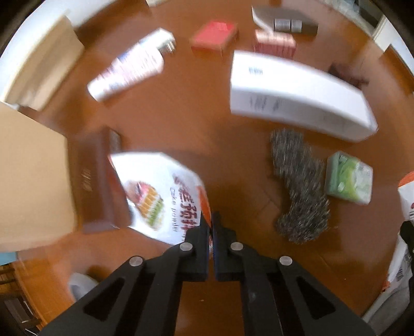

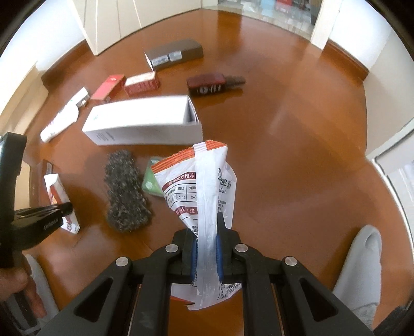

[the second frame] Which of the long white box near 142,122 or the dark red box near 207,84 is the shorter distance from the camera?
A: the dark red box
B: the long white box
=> B
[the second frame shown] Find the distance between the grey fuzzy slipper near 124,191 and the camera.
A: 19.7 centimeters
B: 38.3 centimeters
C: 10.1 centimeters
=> A
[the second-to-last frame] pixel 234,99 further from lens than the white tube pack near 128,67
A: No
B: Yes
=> A
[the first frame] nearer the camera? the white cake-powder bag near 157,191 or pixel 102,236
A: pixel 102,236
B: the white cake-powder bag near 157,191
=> B
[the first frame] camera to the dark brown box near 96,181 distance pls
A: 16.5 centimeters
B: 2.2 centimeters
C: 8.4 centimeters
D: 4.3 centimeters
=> A
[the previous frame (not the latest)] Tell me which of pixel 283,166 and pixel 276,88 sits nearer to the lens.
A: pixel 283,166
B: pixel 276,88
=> B
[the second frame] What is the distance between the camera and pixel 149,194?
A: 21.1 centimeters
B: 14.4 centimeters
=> A
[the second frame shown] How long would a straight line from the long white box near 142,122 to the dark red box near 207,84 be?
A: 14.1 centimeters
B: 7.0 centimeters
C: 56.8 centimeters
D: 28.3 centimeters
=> A
